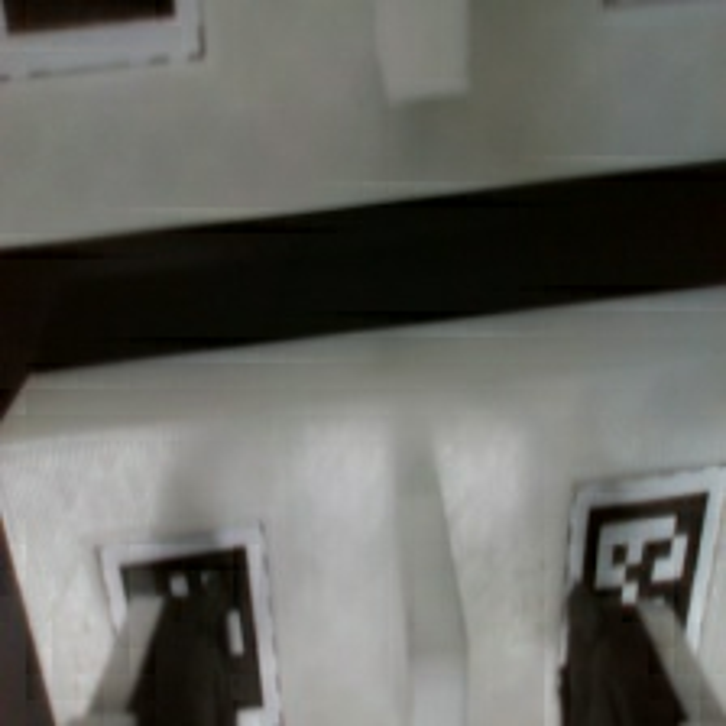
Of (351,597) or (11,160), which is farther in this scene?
(351,597)

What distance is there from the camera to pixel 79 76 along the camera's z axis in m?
0.06

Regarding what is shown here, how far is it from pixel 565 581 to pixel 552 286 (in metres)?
0.03

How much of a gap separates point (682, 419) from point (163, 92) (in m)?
0.08

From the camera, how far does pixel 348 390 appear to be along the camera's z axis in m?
0.08

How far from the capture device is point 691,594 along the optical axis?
8.9 centimetres

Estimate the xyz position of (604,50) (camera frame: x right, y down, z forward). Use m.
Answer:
(0.030, -0.022, 0.065)

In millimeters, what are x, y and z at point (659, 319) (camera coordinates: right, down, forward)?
(46, -3, 82)

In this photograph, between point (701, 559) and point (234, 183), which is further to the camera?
point (701, 559)

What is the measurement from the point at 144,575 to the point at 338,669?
3.3 cm

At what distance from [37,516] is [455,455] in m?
0.06

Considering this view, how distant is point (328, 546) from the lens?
0.08m

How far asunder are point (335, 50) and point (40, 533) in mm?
61

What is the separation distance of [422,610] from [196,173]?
0.04 meters

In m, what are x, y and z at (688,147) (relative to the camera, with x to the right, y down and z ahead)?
(0.043, -0.016, 0.068)

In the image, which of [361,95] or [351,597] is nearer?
[361,95]

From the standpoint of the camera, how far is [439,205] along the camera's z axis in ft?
0.27

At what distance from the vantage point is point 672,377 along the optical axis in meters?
0.08

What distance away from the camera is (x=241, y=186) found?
0.07 m

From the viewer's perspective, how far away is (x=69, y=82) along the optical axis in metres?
0.06

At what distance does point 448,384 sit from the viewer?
7.7 cm
